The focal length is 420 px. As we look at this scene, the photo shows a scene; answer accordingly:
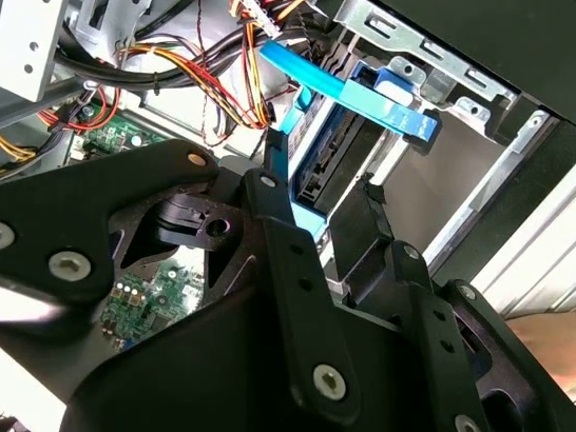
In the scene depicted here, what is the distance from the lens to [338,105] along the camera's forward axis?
19.8 centimetres

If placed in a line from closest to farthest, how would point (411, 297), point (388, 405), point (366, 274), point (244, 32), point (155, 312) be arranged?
point (388, 405)
point (411, 297)
point (366, 274)
point (244, 32)
point (155, 312)

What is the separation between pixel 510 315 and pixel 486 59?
0.364 metres

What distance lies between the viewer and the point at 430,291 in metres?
0.112

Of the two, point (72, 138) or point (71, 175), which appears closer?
point (71, 175)

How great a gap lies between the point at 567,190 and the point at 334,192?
28.3 centimetres

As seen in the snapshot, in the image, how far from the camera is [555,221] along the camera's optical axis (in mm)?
390

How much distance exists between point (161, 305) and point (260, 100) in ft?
0.812

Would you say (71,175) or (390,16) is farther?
(390,16)

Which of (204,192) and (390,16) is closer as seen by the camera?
(204,192)

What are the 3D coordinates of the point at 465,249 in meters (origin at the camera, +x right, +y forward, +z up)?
(0.086, 0.201, -0.016)

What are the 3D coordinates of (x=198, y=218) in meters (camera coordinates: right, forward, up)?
(-0.022, 0.105, -0.001)

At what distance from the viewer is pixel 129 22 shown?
0.863 ft

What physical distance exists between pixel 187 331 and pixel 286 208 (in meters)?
0.047

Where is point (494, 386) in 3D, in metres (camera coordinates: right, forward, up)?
(0.050, 0.100, -0.041)

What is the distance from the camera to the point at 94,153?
0.342 metres

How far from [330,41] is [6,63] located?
7.39 inches

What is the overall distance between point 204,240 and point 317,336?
0.160 ft

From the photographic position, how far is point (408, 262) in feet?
0.384

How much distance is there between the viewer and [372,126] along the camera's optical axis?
196 millimetres

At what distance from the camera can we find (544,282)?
422 millimetres

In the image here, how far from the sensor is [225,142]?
0.344 meters

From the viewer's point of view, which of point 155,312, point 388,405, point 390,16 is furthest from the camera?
point 155,312
